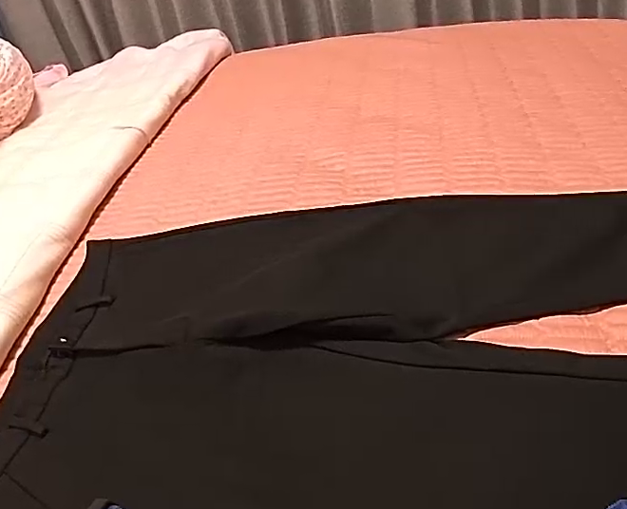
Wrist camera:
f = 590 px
How far does the spot at (381, 379) lie from the point of view of this shot (cm)? Reply in plain English.
Answer: Looks like 47.1 cm.
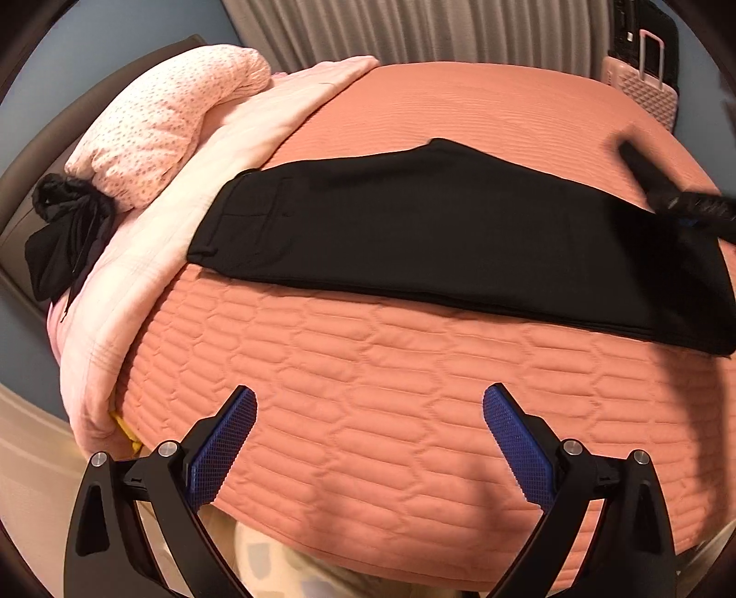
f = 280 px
How far does the spot at (197, 353) lie from the point of view of this shot (cm)? Reply in plain English.
Answer: Looks like 27.4 cm.
